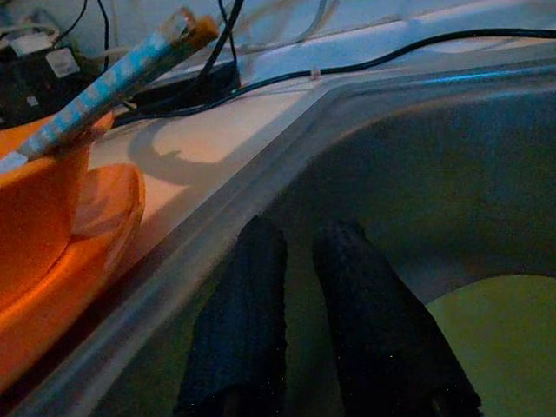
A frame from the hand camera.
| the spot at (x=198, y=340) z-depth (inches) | 2.5 |
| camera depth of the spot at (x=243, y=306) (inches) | 2.6 |
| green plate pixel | (x=504, y=339) |
